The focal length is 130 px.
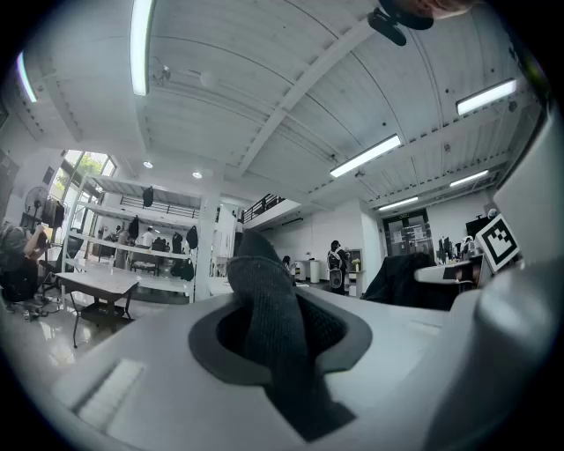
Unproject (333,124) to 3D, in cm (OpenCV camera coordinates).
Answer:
(80.0, -144.2, 160.2)

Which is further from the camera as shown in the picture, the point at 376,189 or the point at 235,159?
the point at 376,189

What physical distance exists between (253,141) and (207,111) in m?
0.855

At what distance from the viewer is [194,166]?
2.152m

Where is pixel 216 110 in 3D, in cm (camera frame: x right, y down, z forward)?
(-85.2, -153.7, 138.9)

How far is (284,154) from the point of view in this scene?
231.5 cm

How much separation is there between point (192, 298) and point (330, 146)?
297.7 centimetres

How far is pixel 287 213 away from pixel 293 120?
3.350m

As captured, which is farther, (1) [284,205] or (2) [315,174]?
(1) [284,205]

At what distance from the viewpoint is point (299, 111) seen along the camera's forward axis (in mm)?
1462

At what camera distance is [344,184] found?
9.497ft

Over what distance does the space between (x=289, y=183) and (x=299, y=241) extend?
2.821 metres

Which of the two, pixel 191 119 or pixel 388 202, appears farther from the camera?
pixel 388 202

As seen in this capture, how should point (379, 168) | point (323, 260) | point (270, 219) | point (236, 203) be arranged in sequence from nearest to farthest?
point (379, 168)
point (323, 260)
point (270, 219)
point (236, 203)

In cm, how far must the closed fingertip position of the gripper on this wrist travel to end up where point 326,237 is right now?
463.7

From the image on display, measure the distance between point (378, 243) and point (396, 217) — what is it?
1881mm

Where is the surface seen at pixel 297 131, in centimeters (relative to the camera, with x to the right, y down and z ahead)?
(28.6, -140.7, 180.0)

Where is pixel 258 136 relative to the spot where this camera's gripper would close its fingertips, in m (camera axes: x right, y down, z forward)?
(-0.315, -1.379, 1.692)

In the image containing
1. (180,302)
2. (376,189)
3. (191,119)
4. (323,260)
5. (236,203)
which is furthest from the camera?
(236,203)

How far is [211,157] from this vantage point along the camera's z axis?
7.600 ft

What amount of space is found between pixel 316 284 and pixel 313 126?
4.011 m

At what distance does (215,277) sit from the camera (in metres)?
1.618

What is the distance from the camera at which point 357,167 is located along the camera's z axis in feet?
8.066

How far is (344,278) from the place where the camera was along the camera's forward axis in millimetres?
3161

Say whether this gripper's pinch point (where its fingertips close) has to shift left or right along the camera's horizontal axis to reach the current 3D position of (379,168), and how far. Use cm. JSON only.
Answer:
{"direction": "right", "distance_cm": 219.9}

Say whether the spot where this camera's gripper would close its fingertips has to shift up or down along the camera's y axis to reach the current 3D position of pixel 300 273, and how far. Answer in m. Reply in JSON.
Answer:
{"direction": "down", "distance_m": 1.801}

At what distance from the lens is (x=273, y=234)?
690.5 cm
